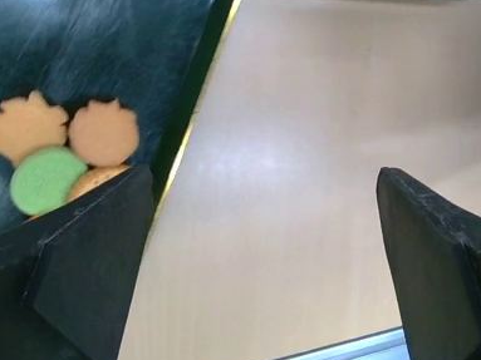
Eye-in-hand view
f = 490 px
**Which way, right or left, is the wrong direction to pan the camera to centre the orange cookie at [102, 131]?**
right

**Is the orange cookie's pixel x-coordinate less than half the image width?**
yes

